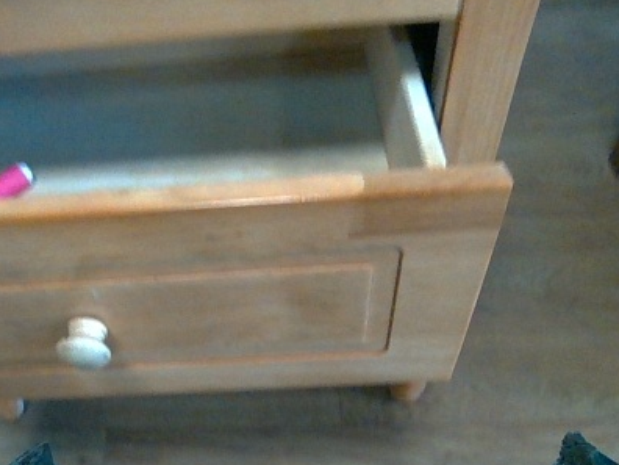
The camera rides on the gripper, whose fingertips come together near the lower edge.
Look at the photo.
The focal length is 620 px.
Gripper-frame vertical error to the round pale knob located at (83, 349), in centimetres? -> Down by 9.0 centimetres.
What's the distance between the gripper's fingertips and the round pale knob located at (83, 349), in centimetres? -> Around 21.2 centimetres.
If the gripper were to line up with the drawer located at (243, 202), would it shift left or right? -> Left.
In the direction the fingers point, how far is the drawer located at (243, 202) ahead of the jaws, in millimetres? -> Around 158 millimetres.
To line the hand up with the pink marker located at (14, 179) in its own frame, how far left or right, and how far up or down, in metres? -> Left by 0.166 metres, then down by 0.058 metres.
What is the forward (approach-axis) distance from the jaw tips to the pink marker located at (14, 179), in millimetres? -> Around 333 millimetres.
